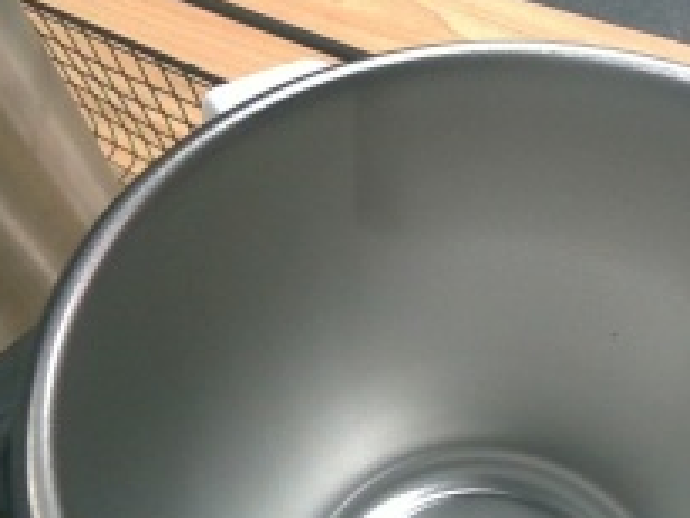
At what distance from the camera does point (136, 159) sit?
1.111 ft

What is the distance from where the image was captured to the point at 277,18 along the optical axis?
39.3 centimetres

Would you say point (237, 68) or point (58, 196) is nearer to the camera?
point (58, 196)

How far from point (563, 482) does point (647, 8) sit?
1.504 metres

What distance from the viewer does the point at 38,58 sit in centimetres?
19.5

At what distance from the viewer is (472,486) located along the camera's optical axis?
12.6cm

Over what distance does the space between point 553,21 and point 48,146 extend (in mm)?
260

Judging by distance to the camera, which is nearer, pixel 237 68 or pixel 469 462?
pixel 469 462

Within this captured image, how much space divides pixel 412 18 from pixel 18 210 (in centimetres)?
24.2

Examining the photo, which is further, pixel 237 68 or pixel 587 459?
pixel 237 68

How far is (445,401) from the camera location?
0.122 meters

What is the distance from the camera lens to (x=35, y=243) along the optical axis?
212 millimetres

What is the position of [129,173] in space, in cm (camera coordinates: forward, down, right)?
(33.4, -3.7, -9.3)

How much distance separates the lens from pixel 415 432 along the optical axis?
0.406 feet

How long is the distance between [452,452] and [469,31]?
286mm

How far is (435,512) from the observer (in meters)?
0.124

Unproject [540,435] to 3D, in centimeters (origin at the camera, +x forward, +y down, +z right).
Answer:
(12.1, 3.0, 3.3)
